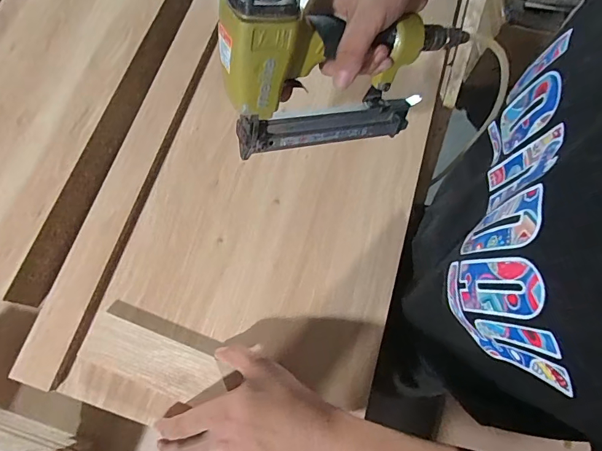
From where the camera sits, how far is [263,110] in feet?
1.250

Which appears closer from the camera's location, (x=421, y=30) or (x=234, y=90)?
(x=234, y=90)

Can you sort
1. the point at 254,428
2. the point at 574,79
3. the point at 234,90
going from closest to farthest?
the point at 574,79, the point at 234,90, the point at 254,428

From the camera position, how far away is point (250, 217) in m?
0.548

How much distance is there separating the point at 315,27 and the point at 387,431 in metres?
0.369

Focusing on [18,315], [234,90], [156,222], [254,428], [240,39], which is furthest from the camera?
[18,315]

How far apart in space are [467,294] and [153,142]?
0.450m

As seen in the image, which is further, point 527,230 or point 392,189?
point 392,189

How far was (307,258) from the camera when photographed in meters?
0.530

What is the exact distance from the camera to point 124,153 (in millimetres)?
567

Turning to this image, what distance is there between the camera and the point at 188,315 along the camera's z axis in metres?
0.508

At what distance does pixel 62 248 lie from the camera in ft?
2.313

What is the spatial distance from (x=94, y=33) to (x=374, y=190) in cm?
67.7

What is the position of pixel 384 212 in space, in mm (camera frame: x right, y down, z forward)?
(108, -17, 543)

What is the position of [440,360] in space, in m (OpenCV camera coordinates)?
(0.166, 0.161, 0.507)

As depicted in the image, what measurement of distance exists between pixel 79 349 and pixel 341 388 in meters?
0.308

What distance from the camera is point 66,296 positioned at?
0.500 metres

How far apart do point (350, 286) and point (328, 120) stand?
0.664 ft

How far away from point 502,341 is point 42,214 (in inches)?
26.86

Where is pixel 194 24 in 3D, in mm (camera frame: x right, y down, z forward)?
(-169, -318, 641)

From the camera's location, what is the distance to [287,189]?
55.7cm

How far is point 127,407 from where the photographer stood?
1.577ft
